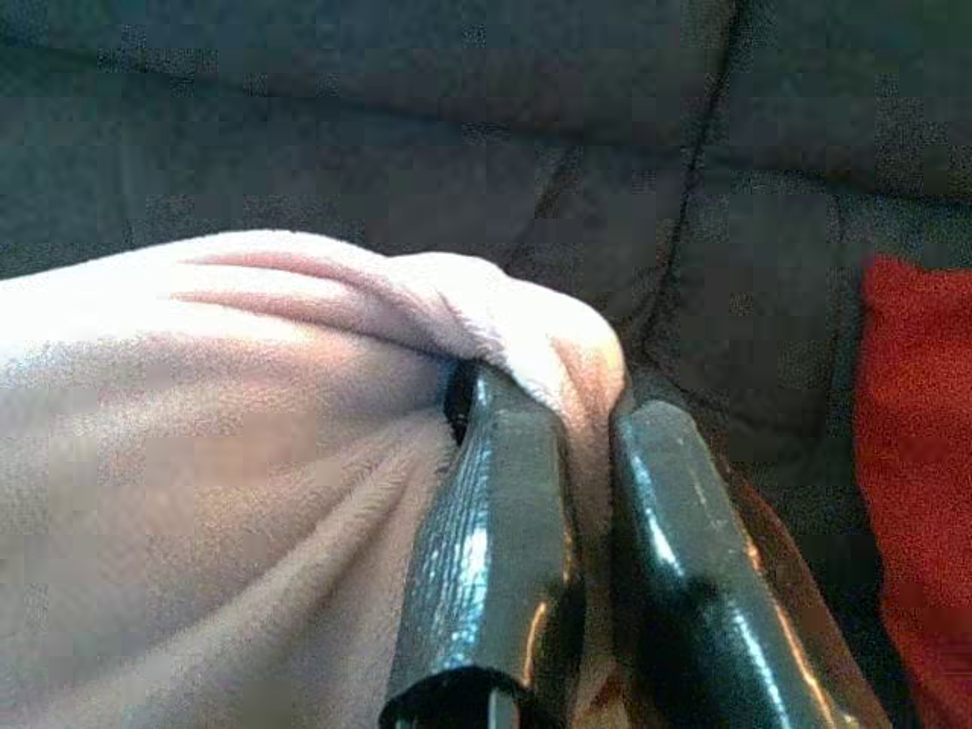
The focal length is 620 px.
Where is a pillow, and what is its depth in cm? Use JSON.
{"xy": [913, 418], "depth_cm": 37.5}
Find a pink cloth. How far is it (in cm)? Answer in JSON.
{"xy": [228, 448], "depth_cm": 8.8}
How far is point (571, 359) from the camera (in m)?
0.084
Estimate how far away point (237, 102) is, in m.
0.405
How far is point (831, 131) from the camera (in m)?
0.394
